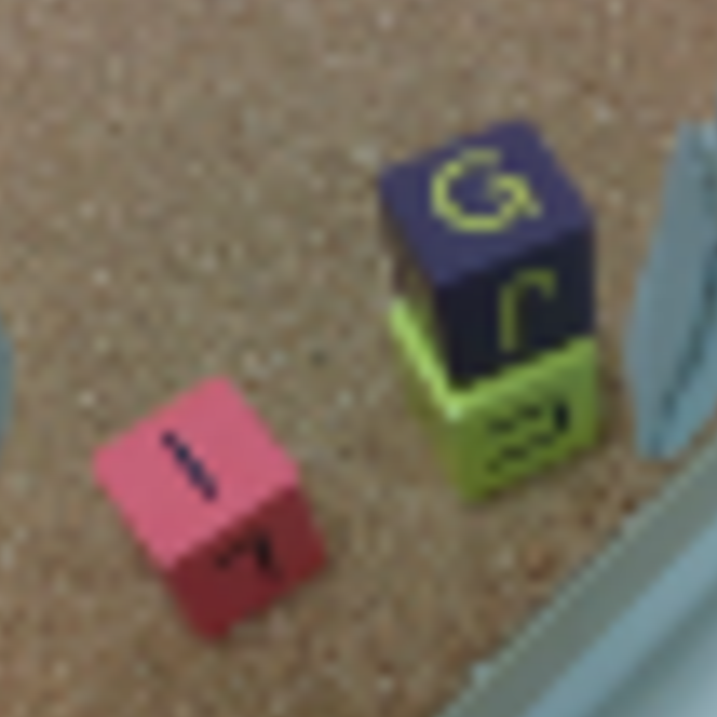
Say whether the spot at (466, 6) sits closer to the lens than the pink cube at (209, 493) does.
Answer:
No.
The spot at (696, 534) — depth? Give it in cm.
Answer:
Looks like 34.0 cm.
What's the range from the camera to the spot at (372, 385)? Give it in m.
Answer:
Depth: 0.342 m.
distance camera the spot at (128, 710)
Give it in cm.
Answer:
Depth: 30.3 cm.
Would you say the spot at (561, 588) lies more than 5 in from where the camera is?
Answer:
Yes.
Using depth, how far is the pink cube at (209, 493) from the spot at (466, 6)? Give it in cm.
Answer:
About 18.1 cm apart.
